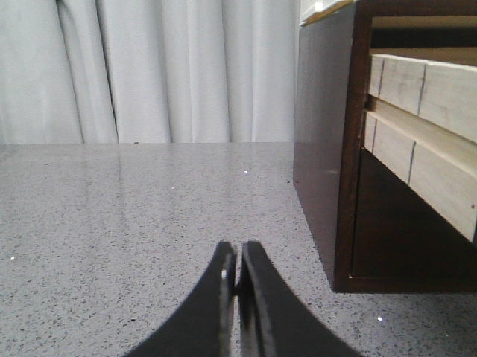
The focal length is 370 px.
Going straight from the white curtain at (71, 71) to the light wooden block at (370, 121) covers 63.9 centimetres.
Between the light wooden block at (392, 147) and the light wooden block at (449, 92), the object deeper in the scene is the light wooden block at (392, 147).
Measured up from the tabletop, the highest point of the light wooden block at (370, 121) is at 13.7 centimetres.
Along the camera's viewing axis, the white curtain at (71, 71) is 71.0 centimetres out.
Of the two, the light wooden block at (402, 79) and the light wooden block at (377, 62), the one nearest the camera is the light wooden block at (402, 79).
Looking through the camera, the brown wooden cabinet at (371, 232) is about 26.6 centimetres away.
